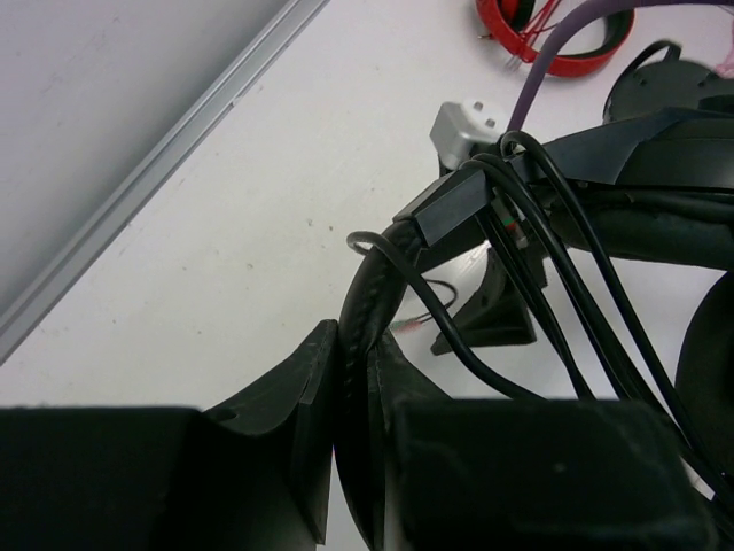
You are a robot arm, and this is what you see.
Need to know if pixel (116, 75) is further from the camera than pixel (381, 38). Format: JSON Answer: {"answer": false}
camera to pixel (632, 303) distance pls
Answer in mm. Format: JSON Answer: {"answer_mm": 496}
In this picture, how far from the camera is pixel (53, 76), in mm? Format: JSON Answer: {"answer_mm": 453}
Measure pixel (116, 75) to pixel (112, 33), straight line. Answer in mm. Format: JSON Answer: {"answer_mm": 46}
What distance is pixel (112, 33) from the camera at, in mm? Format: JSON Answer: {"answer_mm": 473}
